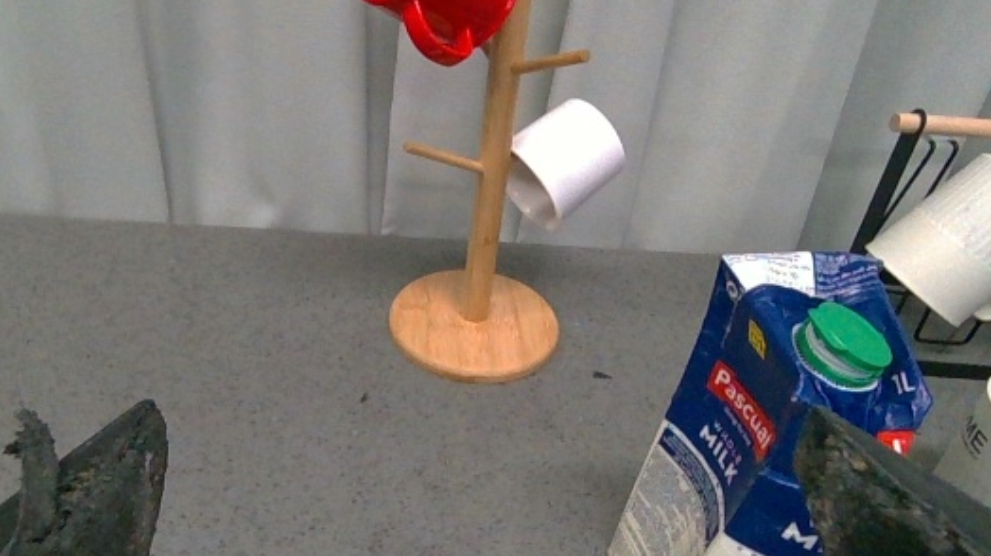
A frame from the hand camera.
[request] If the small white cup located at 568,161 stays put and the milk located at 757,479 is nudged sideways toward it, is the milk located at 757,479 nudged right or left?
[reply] left
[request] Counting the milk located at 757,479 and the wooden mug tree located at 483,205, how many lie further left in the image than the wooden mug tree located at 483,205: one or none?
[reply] none
